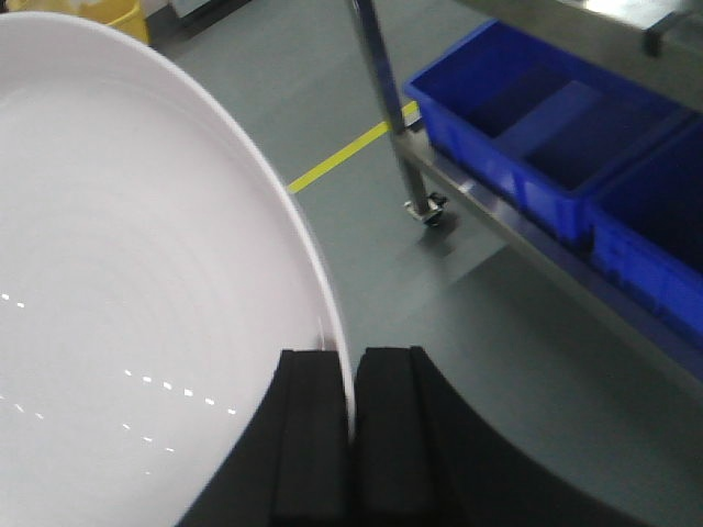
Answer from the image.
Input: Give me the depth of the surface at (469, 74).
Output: 1167 mm.
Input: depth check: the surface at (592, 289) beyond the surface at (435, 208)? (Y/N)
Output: N.
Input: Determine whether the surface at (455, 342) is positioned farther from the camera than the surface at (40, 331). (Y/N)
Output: Y.
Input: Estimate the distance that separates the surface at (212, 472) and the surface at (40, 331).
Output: That's roughly 68 mm.
